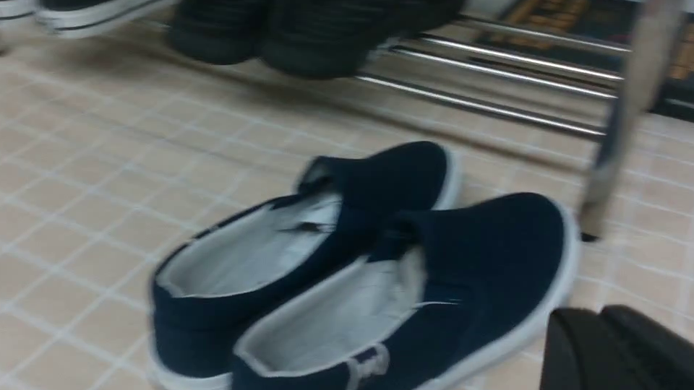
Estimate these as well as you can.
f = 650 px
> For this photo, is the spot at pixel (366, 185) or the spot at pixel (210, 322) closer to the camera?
the spot at pixel (210, 322)
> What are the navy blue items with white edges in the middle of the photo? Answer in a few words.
A pair of slip-on shoes
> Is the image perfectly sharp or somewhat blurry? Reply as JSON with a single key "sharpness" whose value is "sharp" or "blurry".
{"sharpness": "blurry"}
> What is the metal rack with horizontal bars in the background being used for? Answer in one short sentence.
It is used for holding shoes.
